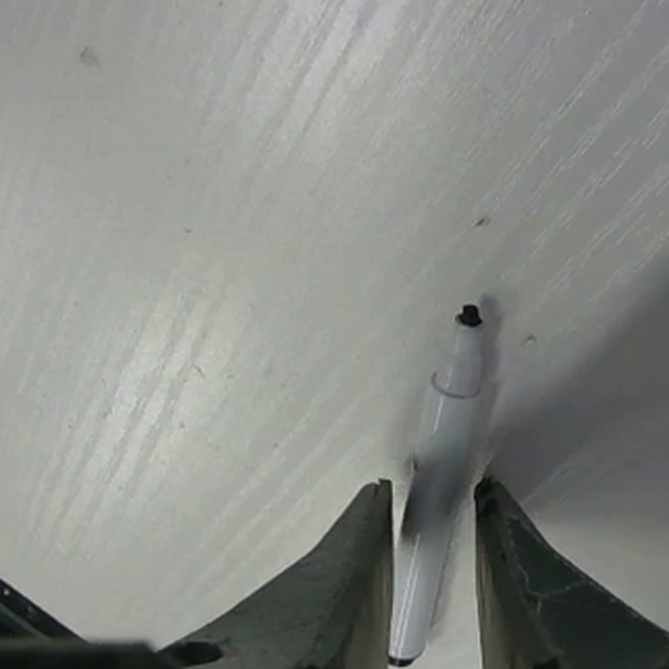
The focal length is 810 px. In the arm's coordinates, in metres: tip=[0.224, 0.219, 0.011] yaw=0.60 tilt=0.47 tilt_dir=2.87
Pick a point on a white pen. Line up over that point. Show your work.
White pen: pixel (451, 418)
Going straight down, the gripper lands at: (434, 493)
Gap right in the image ≈ 0.003 m
Gap up in the image ≈ 0.017 m
Image right, in the arm's axes = (cos(yaw), sin(yaw)) = (cos(0.60), sin(0.60)) = (0.825, 0.565)
Image up, in the arm's axes = (-sin(yaw), cos(yaw)) = (-0.565, 0.825)
Move = gap right * image right + gap up * image up = 0.003 * (0.825, 0.565) + 0.017 * (-0.565, 0.825) = (-0.007, 0.016) m
New position = tip + move = (0.224, 0.219) + (-0.007, 0.016) = (0.217, 0.235) m
Distance to move = sqrt((-0.007)^2 + 0.016^2) = 0.017 m
Lined up already (within 0.02 m)? 0.017 < 0.02, so yes
